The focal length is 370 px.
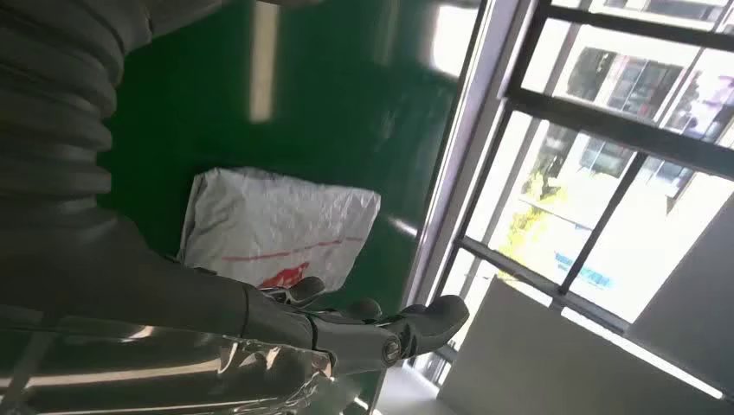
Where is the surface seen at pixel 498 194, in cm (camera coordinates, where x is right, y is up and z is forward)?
(82.9, 10.8, 232.0)

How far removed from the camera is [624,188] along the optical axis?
6.389 feet

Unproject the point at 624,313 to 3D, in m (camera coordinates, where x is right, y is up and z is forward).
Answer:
(1.432, -0.561, 2.044)

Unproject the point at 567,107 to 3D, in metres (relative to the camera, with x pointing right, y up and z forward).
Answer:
(1.093, 0.569, 2.009)

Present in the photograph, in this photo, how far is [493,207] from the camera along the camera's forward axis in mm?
2354

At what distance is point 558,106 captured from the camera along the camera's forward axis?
2030mm

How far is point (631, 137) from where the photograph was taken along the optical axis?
188.1 centimetres

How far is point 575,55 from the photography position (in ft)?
6.51

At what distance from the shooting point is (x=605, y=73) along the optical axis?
1.93m

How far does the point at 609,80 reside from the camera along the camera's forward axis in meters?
1.93

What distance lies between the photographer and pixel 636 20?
5.938ft

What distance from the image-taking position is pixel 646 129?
1.85 metres
